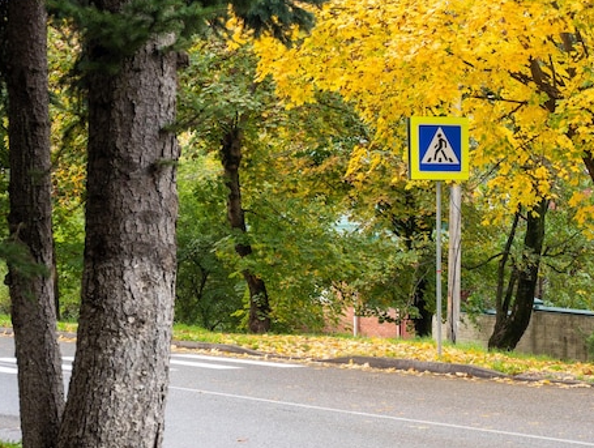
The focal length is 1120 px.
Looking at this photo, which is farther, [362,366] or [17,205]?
[362,366]

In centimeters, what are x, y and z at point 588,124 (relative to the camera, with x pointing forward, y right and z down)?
(1575, 409, -140)

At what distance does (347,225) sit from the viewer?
128 feet

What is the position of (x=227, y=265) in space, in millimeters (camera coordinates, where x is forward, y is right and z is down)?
(30099, -1853, 1119)

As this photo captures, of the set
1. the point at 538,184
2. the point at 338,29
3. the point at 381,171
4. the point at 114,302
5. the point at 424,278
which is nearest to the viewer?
the point at 114,302

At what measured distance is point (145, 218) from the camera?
5713mm

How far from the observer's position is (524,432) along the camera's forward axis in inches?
408

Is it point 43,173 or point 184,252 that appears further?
point 184,252

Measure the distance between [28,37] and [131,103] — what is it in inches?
57.5

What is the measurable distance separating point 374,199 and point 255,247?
322 cm

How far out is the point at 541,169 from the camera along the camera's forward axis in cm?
1914

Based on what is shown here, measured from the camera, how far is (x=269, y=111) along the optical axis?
25129 mm

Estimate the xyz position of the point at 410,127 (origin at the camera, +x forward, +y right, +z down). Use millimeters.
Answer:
(15511, 1571, -1336)

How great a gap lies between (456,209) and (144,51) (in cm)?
1663

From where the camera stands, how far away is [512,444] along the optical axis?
32.1ft

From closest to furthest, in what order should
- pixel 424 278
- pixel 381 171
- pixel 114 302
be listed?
1. pixel 114 302
2. pixel 381 171
3. pixel 424 278

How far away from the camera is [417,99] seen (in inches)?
648

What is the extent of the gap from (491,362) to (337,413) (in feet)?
15.4

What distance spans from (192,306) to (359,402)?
87.2 ft

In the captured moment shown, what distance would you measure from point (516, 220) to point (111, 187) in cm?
2392

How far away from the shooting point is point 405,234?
32838 millimetres

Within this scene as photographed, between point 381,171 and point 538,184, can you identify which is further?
point 381,171

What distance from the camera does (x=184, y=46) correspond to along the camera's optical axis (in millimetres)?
5640
